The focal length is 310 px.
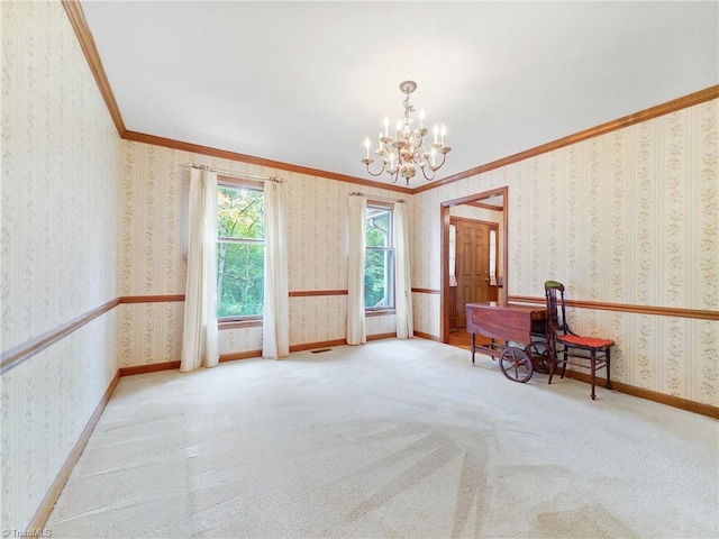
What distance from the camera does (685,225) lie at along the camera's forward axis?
8.32 ft

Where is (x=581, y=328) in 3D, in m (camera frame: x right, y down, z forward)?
(2.27, 0.60, 3.18)

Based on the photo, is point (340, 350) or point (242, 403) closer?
point (242, 403)

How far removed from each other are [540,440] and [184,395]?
279cm

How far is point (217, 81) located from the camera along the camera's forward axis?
7.70 ft

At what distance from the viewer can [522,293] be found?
372 centimetres

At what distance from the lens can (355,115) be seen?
2816mm

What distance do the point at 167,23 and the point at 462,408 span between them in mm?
3274

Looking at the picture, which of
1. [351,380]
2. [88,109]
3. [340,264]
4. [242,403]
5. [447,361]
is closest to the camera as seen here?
[88,109]

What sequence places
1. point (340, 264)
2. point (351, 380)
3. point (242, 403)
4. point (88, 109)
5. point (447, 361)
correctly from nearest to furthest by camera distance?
1. point (88, 109)
2. point (242, 403)
3. point (351, 380)
4. point (447, 361)
5. point (340, 264)

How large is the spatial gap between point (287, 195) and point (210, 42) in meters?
2.25

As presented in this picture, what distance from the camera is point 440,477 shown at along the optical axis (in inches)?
64.6

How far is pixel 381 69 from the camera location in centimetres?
217

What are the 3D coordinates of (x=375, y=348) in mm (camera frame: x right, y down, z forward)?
(230, 1118, 4387)

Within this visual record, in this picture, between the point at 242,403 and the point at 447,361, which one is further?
the point at 447,361

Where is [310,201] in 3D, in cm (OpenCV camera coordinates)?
(-68, -95, 434)

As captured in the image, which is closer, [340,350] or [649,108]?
[649,108]

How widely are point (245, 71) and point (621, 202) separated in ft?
11.2

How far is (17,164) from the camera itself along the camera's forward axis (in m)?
1.12

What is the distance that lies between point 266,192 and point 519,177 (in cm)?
312

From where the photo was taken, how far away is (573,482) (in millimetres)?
1605

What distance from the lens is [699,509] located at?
4.71ft

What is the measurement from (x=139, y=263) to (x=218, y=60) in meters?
2.28
